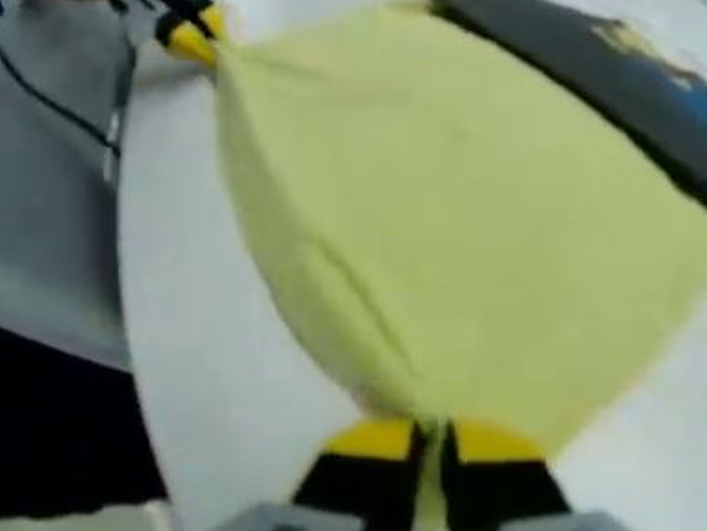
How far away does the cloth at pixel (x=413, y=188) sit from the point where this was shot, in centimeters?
17.5 centimeters
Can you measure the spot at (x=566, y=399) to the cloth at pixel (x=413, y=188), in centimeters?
11.4 centimeters
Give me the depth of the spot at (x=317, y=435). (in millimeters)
123 millimeters
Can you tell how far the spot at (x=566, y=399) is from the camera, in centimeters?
11.3 centimeters
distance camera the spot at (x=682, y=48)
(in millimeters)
254 millimeters
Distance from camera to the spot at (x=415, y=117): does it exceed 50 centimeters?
no
